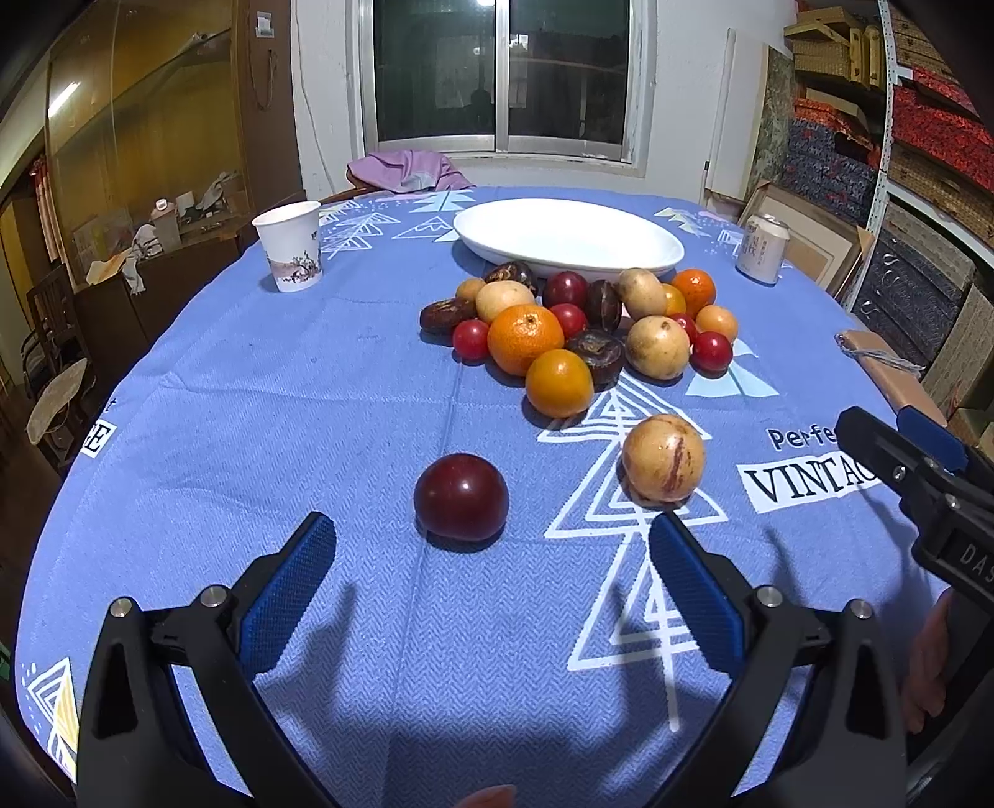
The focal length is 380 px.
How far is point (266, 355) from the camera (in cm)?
26.0
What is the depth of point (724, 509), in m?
0.166
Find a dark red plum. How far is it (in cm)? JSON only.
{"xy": [460, 496], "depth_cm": 14.3}
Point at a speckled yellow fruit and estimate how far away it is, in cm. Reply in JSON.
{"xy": [663, 457], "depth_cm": 15.9}
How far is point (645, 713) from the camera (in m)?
0.099
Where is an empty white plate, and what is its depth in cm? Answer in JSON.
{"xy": [567, 238], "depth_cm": 42.8}
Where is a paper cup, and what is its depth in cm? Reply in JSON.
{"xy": [288, 246], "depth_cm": 31.1}
